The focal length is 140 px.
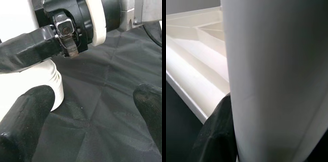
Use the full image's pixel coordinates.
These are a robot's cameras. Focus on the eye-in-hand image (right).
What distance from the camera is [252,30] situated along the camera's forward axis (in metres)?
0.049

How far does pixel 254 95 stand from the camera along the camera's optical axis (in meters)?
0.059

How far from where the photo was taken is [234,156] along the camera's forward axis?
0.061m

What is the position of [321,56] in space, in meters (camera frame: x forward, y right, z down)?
(0.047, 0.026, -0.008)

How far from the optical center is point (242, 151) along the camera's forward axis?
0.063 m

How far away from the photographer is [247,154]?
0.204 feet

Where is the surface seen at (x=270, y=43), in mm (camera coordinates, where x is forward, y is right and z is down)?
(48, 9, -14)

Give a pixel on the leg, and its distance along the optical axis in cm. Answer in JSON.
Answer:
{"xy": [282, 78], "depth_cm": 5.3}

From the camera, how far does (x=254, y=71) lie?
0.182ft

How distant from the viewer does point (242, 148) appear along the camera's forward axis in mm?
63

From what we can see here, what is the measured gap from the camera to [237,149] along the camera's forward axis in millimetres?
64

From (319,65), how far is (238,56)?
32 millimetres

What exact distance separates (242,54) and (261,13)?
17 mm

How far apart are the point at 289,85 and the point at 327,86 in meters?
0.015

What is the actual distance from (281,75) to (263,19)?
0.069 feet
